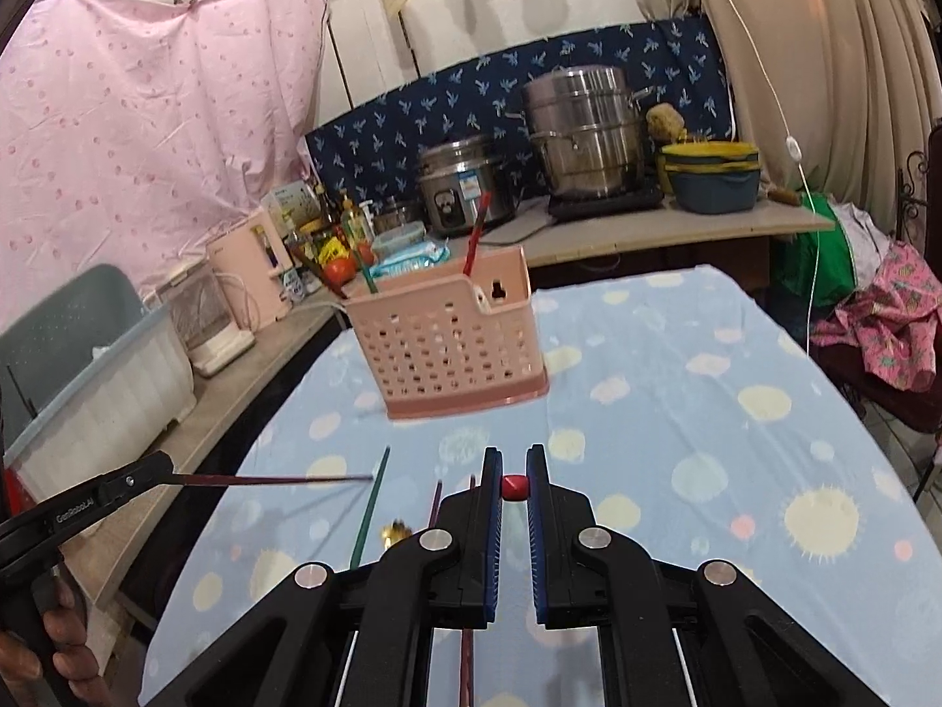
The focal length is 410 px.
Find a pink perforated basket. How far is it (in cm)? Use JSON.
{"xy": [449, 342], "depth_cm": 39.4}
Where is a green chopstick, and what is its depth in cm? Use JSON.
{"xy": [366, 521], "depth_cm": 32.2}
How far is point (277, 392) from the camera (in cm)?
60.9
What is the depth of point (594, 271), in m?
0.823
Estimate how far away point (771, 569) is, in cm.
20.2
